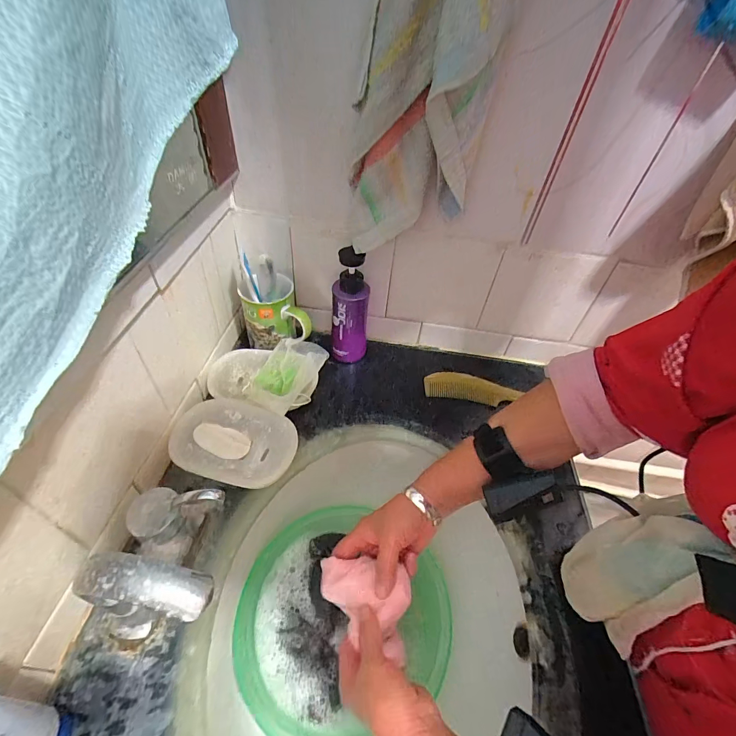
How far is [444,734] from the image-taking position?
11.85 inches

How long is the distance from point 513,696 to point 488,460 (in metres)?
0.248

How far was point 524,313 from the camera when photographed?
22.66 inches

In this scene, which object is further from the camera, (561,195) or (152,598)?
(561,195)

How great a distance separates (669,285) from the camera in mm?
508

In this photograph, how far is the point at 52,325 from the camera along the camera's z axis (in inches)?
8.64

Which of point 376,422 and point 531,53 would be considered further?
point 376,422

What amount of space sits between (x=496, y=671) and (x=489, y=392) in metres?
0.341

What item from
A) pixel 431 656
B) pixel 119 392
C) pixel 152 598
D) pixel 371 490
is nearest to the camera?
pixel 152 598

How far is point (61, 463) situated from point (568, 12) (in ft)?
1.980

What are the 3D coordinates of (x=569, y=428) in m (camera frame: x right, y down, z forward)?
(0.204, 0.061, 0.375)

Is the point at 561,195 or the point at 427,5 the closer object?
the point at 427,5

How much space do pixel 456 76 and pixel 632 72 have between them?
195 mm

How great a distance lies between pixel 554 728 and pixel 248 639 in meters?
0.323

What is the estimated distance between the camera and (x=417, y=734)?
295 millimetres

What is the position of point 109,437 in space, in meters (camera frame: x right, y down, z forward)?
(-0.242, 0.066, 0.346)

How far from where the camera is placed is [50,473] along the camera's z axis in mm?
288

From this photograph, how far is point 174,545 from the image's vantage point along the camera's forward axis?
14.42 inches

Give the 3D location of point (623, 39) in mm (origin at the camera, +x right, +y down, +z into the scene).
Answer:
(235, -302, 339)

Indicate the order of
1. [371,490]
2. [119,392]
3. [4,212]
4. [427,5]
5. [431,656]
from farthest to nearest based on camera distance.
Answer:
[371,490] > [431,656] > [119,392] > [427,5] > [4,212]

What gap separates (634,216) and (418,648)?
583mm

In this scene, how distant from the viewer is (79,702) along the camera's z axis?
1.029 ft

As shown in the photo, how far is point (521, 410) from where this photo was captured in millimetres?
385
